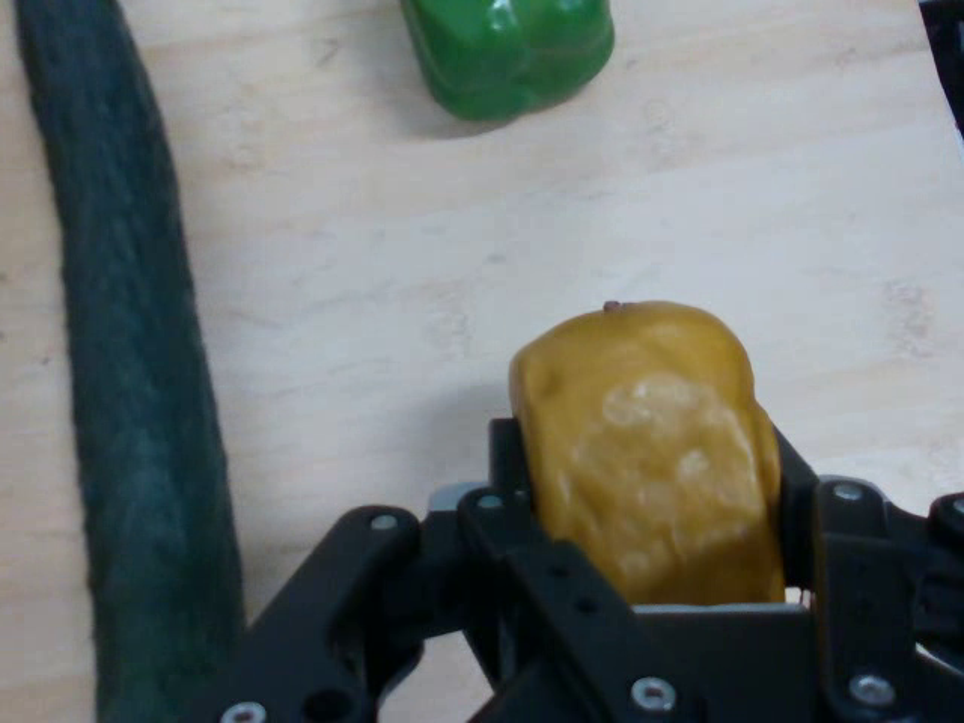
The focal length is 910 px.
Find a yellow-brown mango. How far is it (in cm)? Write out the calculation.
Pixel: (648, 437)
Edge pixels: (527, 459), (777, 449)
Size in pixels = sqrt((777 - 527)**2 + (459 - 449)**2) = 250 px
Actual size ~ 4.5 cm
Depth = focal length * actual size / size in pixels = 910 * 4.5 / 250 = 16.4 cm
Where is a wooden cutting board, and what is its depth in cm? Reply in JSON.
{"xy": [375, 300], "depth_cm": 27.9}
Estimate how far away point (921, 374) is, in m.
0.268
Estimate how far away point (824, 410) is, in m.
0.267
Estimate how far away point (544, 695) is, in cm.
10.2
